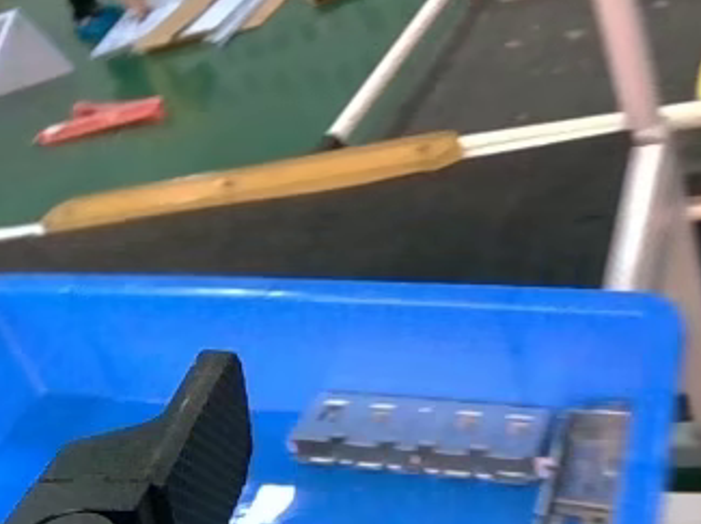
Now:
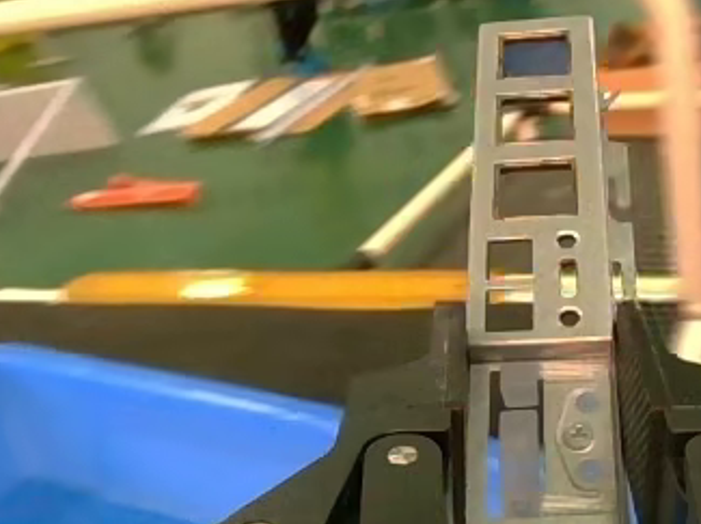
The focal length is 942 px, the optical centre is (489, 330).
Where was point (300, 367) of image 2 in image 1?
[276, 254]
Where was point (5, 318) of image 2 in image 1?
out of view
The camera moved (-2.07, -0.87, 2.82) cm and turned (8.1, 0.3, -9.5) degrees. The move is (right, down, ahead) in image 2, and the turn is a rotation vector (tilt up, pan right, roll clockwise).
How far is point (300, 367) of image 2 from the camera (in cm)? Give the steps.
In image 1: (276, 254)
Lens distortion: small
Without the rotation = (276, 254) rotated by (-8.1, -0.3, 9.5) degrees = (276, 352)
Disparity in x = 276 - 300 = -24 px
Pixels from centre = 276 - 489 = -213 px
Depth = (focal length · move right - pixels from centre · move ahead) / disparity = (942 · (-2.07) - (-213) · 2.82) / (-24) = (-1949.94 - (-600.66)) / (-24) = -1349.28 / (-24) = 56.2 cm
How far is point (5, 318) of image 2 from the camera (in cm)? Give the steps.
In image 1: out of view, so can't triangulate
Estimated depth ≈ 65.6 cm
